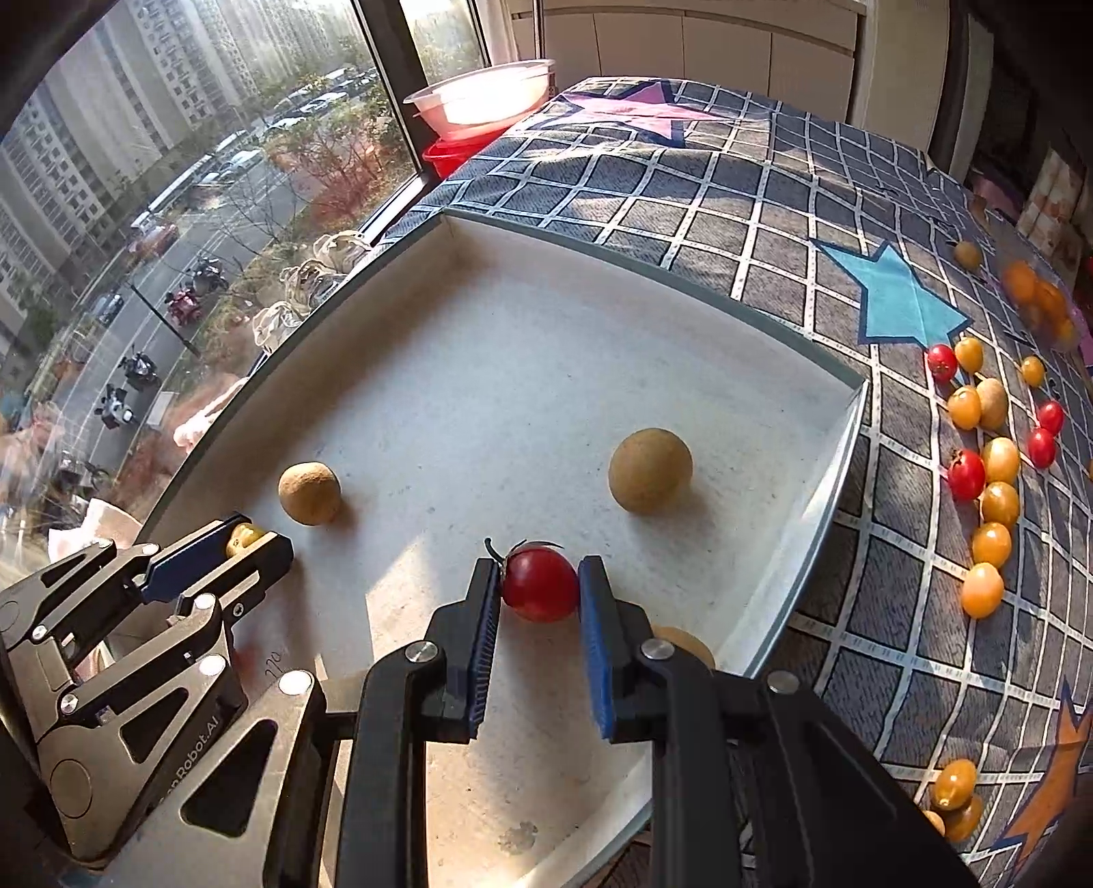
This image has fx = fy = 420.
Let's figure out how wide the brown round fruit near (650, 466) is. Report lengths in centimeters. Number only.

2.7

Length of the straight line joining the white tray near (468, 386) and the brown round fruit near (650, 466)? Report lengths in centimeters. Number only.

8.5

